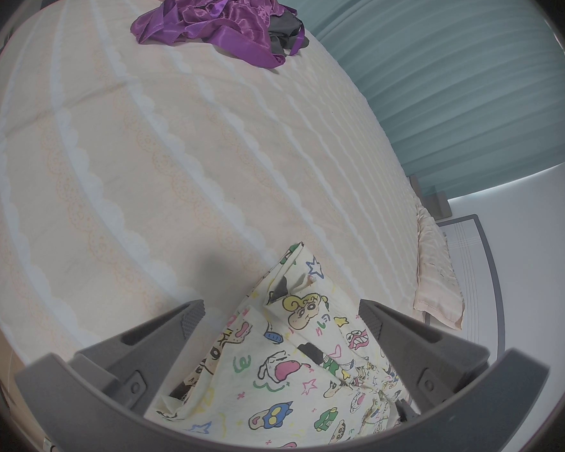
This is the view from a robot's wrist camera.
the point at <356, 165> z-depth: 361 millimetres.
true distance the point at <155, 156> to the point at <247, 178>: 89 millimetres.
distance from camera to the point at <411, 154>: 1101 millimetres.
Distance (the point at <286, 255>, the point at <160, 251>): 118 millimetres.
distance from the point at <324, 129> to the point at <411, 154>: 1330 millimetres.
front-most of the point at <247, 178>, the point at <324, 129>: The point at <247, 178>.
